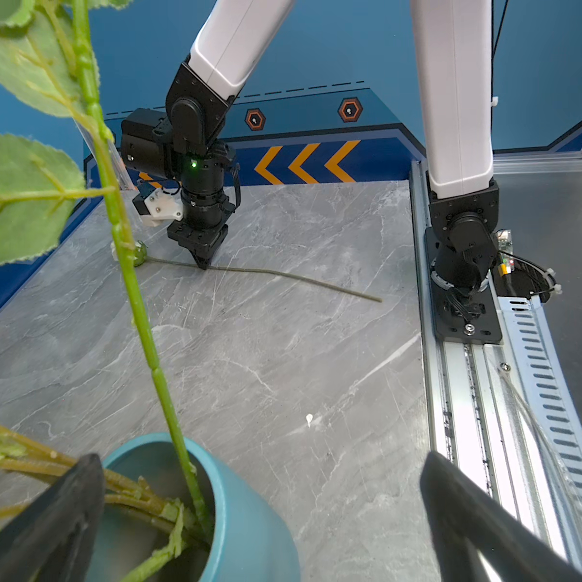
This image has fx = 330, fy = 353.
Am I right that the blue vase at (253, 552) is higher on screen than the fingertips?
No.
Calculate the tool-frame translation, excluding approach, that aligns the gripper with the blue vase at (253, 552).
You'd move 0.3 centimeters left and 9.0 centimeters down.
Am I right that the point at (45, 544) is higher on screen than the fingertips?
No.
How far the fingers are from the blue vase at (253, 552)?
Distance is 9.3 centimeters.
